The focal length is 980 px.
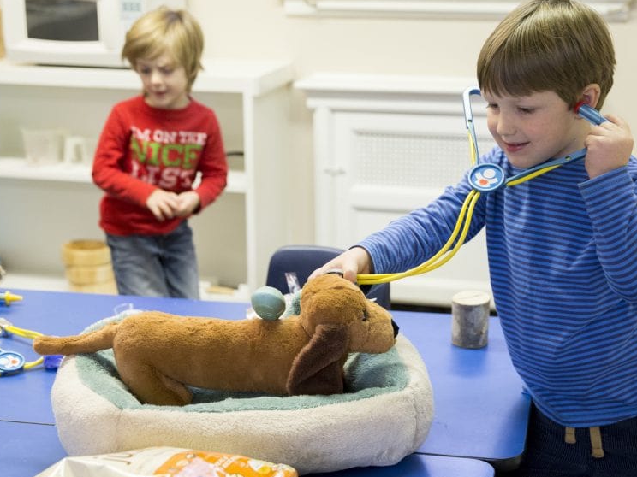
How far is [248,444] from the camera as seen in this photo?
1.13 m

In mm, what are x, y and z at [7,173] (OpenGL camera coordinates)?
(-998, 210, -3171)

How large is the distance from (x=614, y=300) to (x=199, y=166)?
1.42 meters

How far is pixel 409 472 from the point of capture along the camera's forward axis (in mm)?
1213

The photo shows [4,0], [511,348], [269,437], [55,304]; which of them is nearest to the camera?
[269,437]

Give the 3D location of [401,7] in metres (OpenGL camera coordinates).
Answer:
(0.27, 0.74, -3.15)

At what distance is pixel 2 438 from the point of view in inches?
51.6

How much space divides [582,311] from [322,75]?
2.03 meters

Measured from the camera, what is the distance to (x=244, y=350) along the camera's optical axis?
1242mm

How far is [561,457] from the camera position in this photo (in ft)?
4.62

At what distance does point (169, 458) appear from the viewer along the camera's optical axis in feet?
3.31

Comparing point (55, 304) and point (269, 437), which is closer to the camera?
point (269, 437)

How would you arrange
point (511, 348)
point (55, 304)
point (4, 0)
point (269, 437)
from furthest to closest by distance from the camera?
point (4, 0) > point (55, 304) > point (511, 348) > point (269, 437)

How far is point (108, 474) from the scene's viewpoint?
0.97 meters

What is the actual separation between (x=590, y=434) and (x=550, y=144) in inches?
16.6

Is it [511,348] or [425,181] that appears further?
[425,181]

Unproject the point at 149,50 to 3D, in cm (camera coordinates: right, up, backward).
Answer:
(-41, 45, -237)

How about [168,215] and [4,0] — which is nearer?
[168,215]

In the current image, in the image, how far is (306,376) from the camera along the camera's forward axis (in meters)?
1.22

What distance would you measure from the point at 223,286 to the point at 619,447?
2.20 metres

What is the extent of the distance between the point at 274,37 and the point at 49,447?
7.33 feet

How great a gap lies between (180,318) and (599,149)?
57 centimetres

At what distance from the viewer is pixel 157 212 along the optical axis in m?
2.32
